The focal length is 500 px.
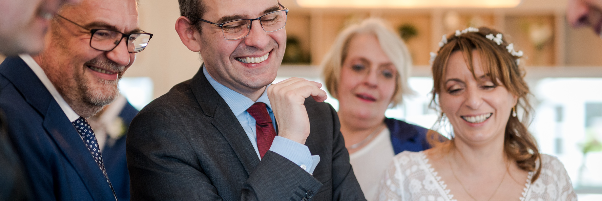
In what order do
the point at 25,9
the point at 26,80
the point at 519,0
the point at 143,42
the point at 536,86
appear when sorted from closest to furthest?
the point at 25,9 → the point at 26,80 → the point at 143,42 → the point at 519,0 → the point at 536,86

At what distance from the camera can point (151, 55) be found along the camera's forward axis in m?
5.86

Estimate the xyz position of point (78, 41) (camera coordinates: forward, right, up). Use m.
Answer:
(1.37, -0.59, 0.16)

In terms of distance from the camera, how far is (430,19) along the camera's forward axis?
17.9ft

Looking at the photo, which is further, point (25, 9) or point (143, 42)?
point (143, 42)

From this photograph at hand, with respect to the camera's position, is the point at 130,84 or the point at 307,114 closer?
the point at 307,114

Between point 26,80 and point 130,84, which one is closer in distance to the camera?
point 26,80

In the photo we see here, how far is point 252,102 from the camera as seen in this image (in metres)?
1.46

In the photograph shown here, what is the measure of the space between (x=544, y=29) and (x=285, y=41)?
15.4ft

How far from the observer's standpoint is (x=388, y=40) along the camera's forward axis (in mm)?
2558

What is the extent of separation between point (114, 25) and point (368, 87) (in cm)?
140

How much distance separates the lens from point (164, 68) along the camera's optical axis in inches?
232

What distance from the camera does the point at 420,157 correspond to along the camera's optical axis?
197 cm

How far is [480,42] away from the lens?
6.24 feet

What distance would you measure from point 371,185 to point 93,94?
1382 mm

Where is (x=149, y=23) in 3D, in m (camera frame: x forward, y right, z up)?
(5.85, -1.73, 0.89)

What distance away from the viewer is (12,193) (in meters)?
0.58

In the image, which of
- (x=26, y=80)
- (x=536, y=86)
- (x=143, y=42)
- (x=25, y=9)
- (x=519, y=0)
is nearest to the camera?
(x=25, y=9)

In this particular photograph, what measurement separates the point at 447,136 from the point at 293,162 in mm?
1247

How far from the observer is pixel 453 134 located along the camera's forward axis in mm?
2097

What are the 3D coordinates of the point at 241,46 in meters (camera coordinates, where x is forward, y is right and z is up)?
(1.38, -0.16, 0.15)

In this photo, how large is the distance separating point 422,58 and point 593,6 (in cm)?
485

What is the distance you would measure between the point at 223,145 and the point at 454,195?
0.97 meters
